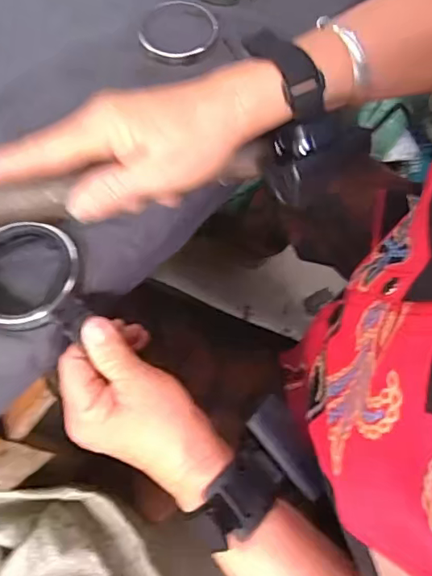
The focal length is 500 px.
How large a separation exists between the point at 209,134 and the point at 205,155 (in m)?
0.012

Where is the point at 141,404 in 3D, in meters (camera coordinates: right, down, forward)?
(-0.045, 0.068, 0.326)

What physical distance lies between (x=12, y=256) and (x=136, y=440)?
0.154m

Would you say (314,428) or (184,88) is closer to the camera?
(184,88)

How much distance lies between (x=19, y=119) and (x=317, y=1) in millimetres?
308

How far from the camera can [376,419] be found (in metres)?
0.248

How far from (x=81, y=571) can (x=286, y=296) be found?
1.552ft

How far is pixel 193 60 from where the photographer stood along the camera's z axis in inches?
16.52

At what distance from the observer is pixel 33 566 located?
0.538 meters

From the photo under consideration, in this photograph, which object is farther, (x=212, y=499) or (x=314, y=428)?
(x=314, y=428)

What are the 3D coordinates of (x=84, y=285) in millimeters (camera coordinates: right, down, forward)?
(-91, -5, 358)

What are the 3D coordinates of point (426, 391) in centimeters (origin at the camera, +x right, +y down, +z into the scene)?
(9.8, 4.5, 23.3)

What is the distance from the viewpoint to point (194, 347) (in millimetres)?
427

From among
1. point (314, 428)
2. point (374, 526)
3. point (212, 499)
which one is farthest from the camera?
point (314, 428)

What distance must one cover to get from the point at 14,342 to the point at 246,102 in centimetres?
21.6

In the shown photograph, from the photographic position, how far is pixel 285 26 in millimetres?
453

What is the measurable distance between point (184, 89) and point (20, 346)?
7.78 inches

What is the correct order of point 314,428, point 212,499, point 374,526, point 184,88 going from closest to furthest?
1. point 374,526
2. point 184,88
3. point 212,499
4. point 314,428

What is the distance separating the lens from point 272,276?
2.807 feet

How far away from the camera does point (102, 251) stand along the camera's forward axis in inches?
14.11

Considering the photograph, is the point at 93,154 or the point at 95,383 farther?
the point at 95,383

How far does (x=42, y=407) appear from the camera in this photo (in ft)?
1.642

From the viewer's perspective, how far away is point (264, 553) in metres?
0.310
